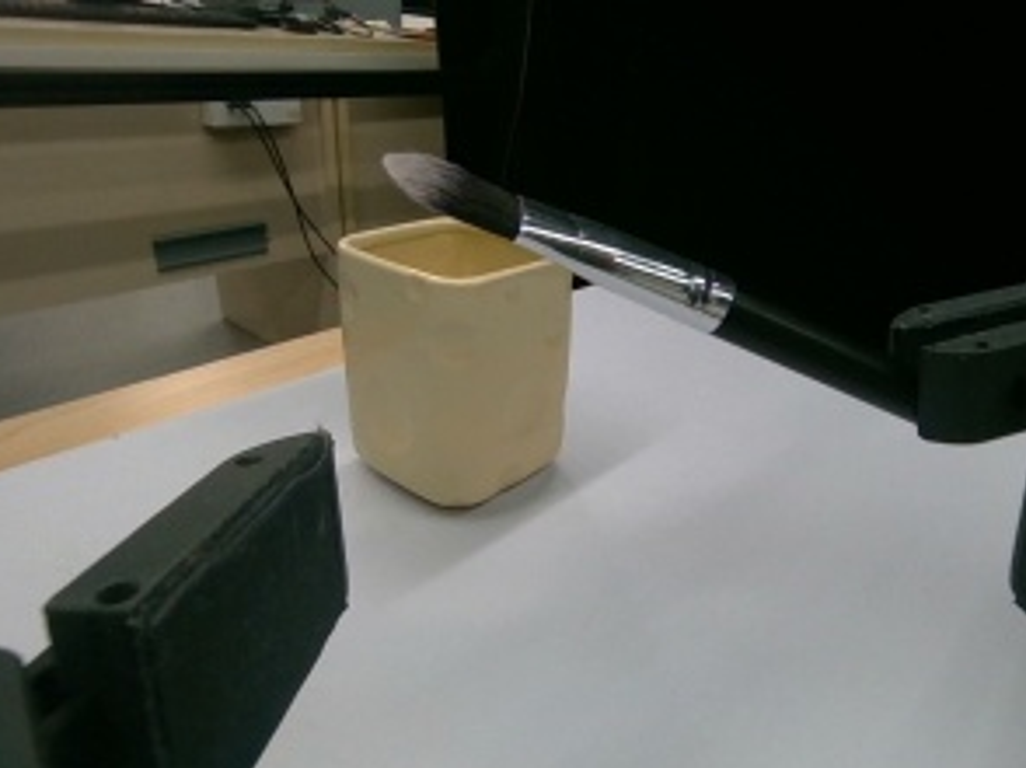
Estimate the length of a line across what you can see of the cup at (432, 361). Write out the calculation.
Real size ~ 9.5 cm
Opposite edges: (347, 361), (567, 361)
Apparent size = 567 - 347 = 220 px
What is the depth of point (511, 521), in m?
0.337
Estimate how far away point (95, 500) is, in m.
0.328
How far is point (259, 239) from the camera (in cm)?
145.9
